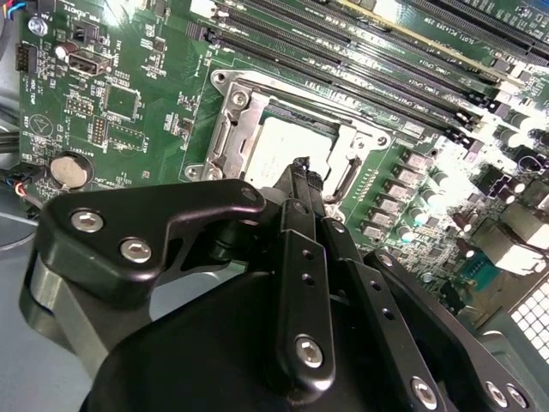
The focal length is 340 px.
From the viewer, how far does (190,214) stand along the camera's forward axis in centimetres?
8.9

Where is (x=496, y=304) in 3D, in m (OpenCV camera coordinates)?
(0.145, 0.065, 0.219)

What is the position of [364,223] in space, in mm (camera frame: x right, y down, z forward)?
(58, 12, 216)

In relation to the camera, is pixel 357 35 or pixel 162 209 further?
pixel 357 35

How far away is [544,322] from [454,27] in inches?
6.60

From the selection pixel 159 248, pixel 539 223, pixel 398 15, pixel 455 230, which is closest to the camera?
pixel 159 248

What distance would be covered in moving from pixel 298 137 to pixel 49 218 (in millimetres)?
133

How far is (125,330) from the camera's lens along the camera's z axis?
0.216 ft

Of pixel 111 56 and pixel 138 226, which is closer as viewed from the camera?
pixel 138 226

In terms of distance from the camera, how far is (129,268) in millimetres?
67

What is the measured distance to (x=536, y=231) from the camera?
0.190 metres

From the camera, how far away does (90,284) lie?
68 millimetres

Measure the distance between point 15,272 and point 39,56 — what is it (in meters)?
0.112

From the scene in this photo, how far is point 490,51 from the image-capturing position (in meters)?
0.165

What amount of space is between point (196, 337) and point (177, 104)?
0.143 m

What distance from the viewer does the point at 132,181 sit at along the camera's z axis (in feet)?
0.664

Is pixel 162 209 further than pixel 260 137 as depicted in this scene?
No

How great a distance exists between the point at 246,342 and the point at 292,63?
0.455 ft

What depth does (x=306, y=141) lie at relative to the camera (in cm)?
18.2

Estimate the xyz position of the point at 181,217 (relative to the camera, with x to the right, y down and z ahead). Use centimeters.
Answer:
(-2.3, 0.3, 8.7)

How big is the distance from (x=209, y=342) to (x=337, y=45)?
14.8 cm

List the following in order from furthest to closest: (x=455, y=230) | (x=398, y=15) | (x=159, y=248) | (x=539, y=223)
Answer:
(x=455, y=230) > (x=539, y=223) > (x=398, y=15) > (x=159, y=248)

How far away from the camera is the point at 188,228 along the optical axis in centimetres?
9.0
